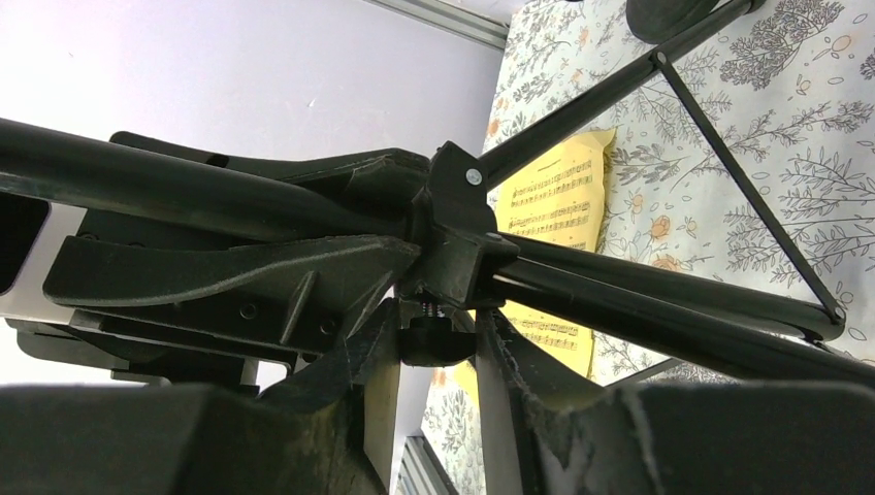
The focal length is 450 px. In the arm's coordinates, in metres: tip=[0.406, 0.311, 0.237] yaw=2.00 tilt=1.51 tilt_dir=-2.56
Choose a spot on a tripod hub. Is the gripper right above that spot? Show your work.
Tripod hub: at (455, 221)
Going straight down, the gripper lands at: (439, 307)
Offset right in the picture ≈ 0.027 m
Offset up in the picture ≈ 0.016 m
Picture right, in the arm's axes = (cos(yaw), sin(yaw)) = (cos(2.00), sin(2.00)) = (-0.416, 0.909)
Picture up, in the arm's axes = (-sin(yaw), cos(yaw)) = (-0.909, -0.416)
Move = offset right · picture right + offset up · picture up = 0.027 · (-0.416, 0.909) + 0.016 · (-0.909, -0.416) = (-0.026, 0.018) m
Goal = tip + move = (0.406, 0.311) + (-0.026, 0.018) = (0.380, 0.329) m
Length of the move = √((-0.026)² + 0.018²) = 0.032 m
Lined up (within 0.02 m)? 0.032 ≥ 0.02, so no
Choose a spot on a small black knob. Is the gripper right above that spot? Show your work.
Small black knob: at (438, 341)
Going straight down, the gripper lands at: (439, 307)
Offset right in the picture ≈ 0.009 m
Offset up in the picture ≈ -0.015 m
Picture right, in the arm's axes = (cos(yaw), sin(yaw)) = (cos(2.00), sin(2.00)) = (-0.416, 0.909)
Picture up, in the arm's axes = (-sin(yaw), cos(yaw)) = (-0.909, -0.416)
Move = offset right · picture right + offset up · picture up = 0.009 · (-0.416, 0.909) + (-0.015) · (-0.909, -0.416) = (0.010, 0.014) m
Goal = tip + move = (0.406, 0.311) + (0.010, 0.014) = (0.416, 0.325) m
Length of the move = √(0.010² + 0.014²) = 0.017 m
Lined up (within 0.02 m)? 0.017 < 0.02, so yes
